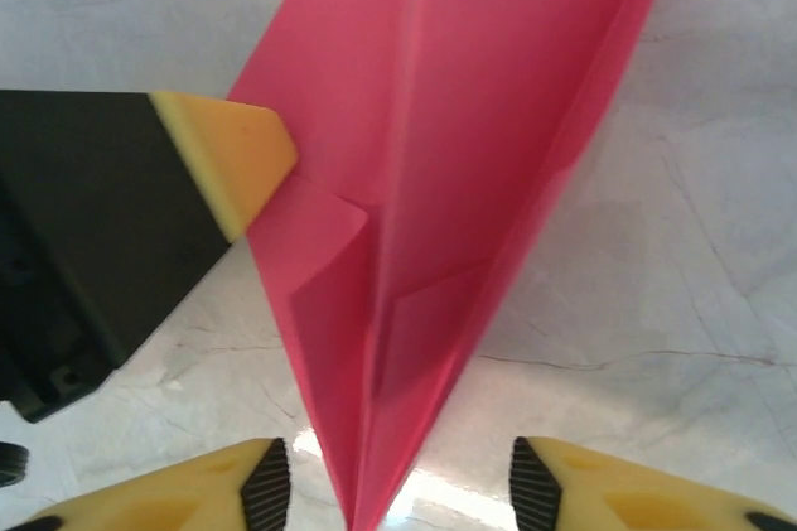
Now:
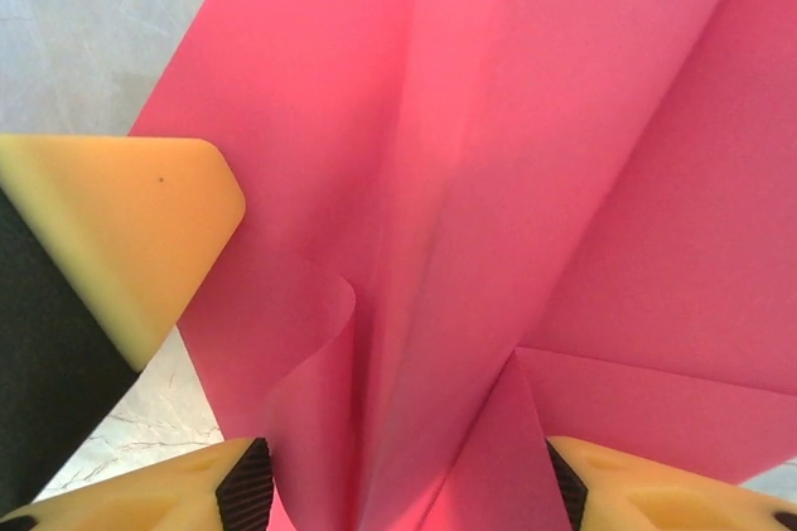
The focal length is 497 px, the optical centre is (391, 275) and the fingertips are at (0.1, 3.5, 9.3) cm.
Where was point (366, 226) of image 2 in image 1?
[376, 176]
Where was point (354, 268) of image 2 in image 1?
[369, 201]
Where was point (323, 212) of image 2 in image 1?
[347, 166]
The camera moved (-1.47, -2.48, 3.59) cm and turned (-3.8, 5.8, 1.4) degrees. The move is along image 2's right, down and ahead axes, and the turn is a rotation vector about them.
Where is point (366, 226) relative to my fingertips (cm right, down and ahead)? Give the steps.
Match in image 1: (376, 176)
Lens distortion: small
Without the rotation = (376, 176) rotated by (3.8, -5.8, -1.4) degrees = (322, 141)
Shift in y = 141 - 226 = -85 px
Pixels from centre = 141 - 275 = -134 px
Depth = (focal length * move down - pixels from centre * move ahead) / shift = (497 * (-2.48) - (-134) * 3.59) / (-85) = (-1232.56 - (-481.06)) / (-85) = -751.5 / (-85) = 8.8 cm
Right of the camera = (x - centre x) * depth / focal length = (366 - 391) * 8.8 / 497 = -0.4 cm
Down from the camera = (y - centre y) * depth / focal length = (226 - 275) * 8.8 / 497 = -0.9 cm
From the fingertips = (right, down, depth) - fingertips = (-0.4, -0.9, 8.8) - (0.1, 3.5, 9.3) = (-0.5, -4.4, -0.5) cm
If I closed now, would that point be between the fingertips? no
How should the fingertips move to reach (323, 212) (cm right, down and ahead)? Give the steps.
Match in image 1: (347, 166)
Lens distortion: small
Without the rotation = (347, 166) rotated by (3.8, -5.8, -1.4) degrees = (291, 131)
Shift in y = 131 - 212 = -81 px
Pixels from centre = 131 - 275 = -144 px
Depth = (focal length * move down - pixels from centre * move ahead) / shift = (497 * (-2.48) - (-144) * 3.59) / (-81) = (-1232.56 - (-516.96)) / (-81) = -715.6 / (-81) = 8.8 cm
Right of the camera = (x - centre x) * depth / focal length = (323 - 391) * 8.8 / 497 = -1.2 cm
Down from the camera = (y - centre y) * depth / focal length = (212 - 275) * 8.8 / 497 = -1.1 cm
From the fingertips = (right, down, depth) - fingertips = (-1.2, -1.1, 8.8) - (0.1, 3.5, 9.3) = (-1.3, -4.6, -0.5) cm
If I closed now, would that point be between the fingertips? no
